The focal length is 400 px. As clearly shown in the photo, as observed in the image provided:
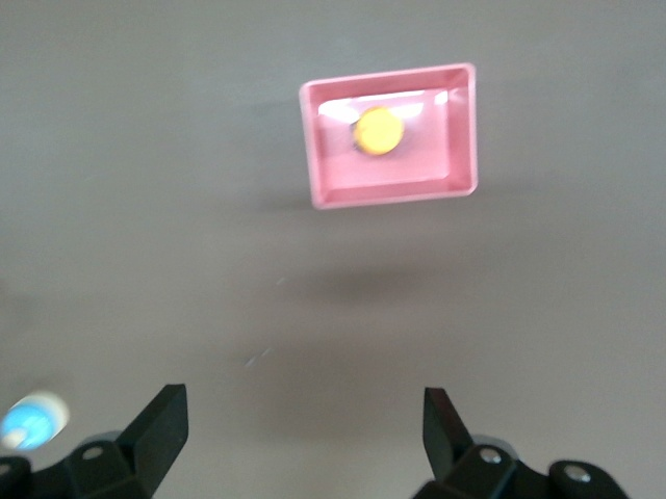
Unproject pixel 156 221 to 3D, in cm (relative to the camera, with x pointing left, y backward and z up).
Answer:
(20.0, -44.8, 3.3)

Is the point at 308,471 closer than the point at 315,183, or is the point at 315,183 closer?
the point at 315,183

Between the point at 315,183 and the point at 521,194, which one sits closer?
the point at 315,183

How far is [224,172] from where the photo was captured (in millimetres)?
431

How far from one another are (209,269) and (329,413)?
232 millimetres

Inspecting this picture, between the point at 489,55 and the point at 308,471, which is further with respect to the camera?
the point at 308,471

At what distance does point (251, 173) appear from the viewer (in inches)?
16.96

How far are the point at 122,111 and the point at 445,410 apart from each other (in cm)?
43.7

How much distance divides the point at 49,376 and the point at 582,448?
681 mm

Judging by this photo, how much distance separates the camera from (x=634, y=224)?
0.430 metres

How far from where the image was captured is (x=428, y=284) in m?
0.456

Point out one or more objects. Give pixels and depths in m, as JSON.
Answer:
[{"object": "pink bin", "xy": [323, 186], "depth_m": 0.408}, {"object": "yellow button", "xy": [379, 131], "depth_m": 0.336}]

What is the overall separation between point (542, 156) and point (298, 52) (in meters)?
0.272

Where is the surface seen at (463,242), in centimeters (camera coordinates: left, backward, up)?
(-14.1, -44.2, 0.9)

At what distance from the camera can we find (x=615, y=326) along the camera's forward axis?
46.0 centimetres

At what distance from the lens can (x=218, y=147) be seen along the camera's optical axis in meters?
0.425

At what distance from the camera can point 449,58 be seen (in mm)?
395

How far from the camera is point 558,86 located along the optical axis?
0.398 metres
